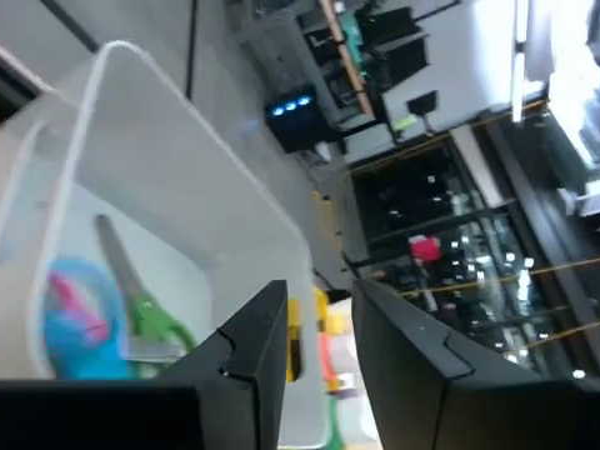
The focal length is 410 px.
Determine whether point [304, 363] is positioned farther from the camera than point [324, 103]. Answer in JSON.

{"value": false}

